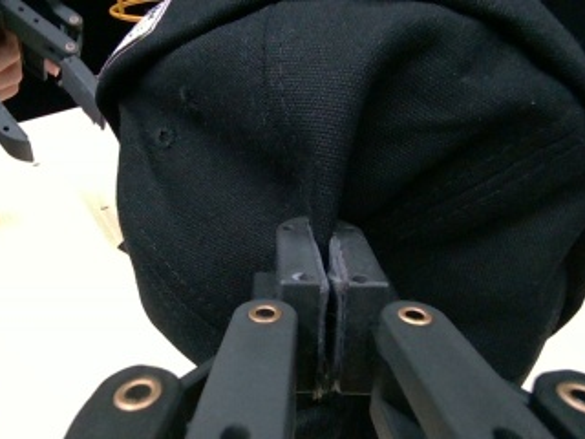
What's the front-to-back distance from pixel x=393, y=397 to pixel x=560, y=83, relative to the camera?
2.7 centimetres.
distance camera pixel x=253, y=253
11.3 centimetres.
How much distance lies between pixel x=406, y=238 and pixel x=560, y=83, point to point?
5.2 centimetres.
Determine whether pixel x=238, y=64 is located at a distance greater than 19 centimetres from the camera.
No.
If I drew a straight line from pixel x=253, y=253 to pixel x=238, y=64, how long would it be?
5.1 centimetres.
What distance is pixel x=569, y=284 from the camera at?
14.9 centimetres.
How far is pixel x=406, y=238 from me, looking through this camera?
11.3 centimetres.
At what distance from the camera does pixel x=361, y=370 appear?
8.1 centimetres.
